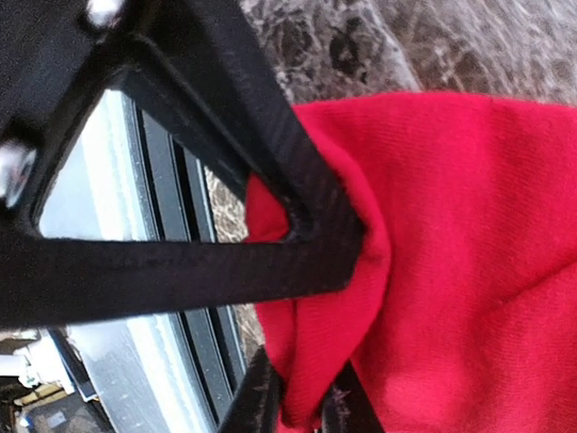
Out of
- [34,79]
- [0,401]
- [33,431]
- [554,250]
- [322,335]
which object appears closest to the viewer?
[34,79]

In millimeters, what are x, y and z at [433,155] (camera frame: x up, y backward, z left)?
(11, -63, -26)

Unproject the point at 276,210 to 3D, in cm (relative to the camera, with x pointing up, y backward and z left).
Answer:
(0.1, -6.8, 0.2)

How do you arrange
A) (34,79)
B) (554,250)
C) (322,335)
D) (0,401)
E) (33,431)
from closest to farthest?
(34,79)
(554,250)
(322,335)
(33,431)
(0,401)

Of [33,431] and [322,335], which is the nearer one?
[322,335]

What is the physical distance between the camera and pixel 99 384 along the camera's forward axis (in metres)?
0.453

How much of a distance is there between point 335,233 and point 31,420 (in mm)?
1894

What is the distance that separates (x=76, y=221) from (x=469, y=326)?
11.31 inches

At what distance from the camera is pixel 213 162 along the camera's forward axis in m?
0.071

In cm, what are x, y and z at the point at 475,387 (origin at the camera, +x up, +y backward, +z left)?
(-3.6, -6.5, -4.0)

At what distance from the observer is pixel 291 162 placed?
2.39 inches

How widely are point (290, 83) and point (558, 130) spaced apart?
0.201ft

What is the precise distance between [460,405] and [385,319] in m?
0.027

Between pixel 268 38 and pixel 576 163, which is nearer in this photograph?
pixel 576 163

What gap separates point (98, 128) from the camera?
17.8 cm

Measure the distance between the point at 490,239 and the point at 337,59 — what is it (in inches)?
1.95

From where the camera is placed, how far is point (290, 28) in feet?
0.269

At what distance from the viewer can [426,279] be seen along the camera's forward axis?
0.068 m

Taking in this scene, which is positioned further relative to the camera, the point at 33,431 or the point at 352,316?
the point at 33,431

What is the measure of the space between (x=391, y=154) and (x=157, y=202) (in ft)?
0.375

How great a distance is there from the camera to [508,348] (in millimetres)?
58

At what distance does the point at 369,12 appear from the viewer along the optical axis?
6.7cm

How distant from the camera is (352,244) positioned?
7.4 centimetres
